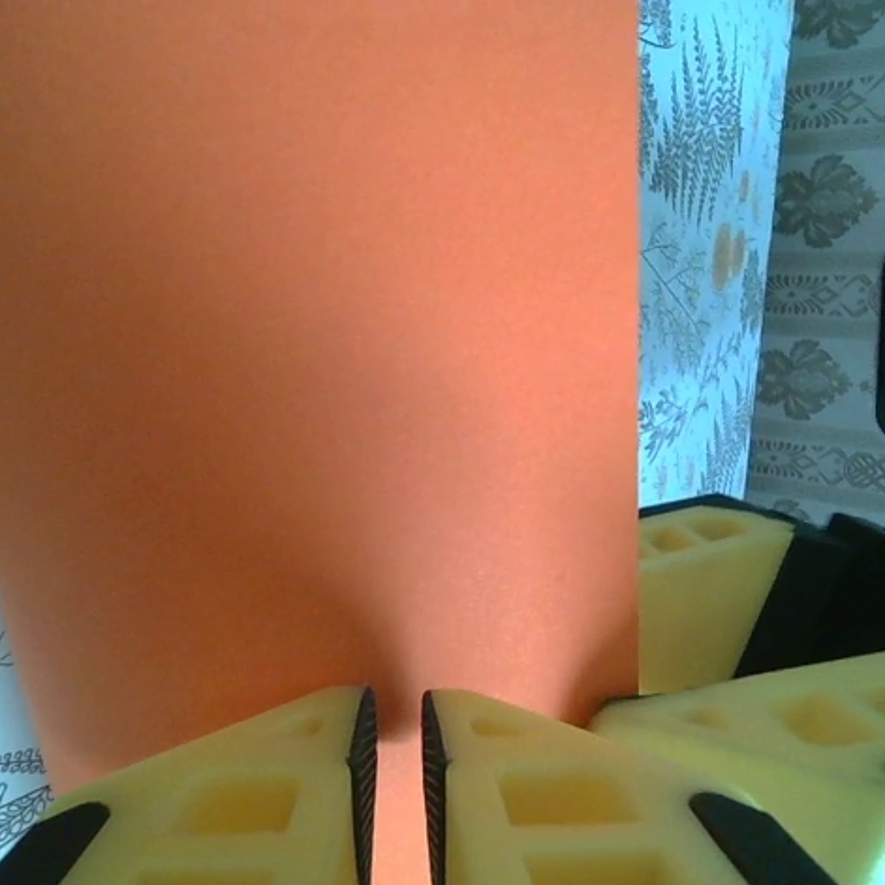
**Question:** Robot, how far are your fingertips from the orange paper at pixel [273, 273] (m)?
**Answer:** Something like 0.057 m.

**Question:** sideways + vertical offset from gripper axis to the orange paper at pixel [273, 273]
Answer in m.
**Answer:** You'd move 0.014 m left and 0.055 m up.

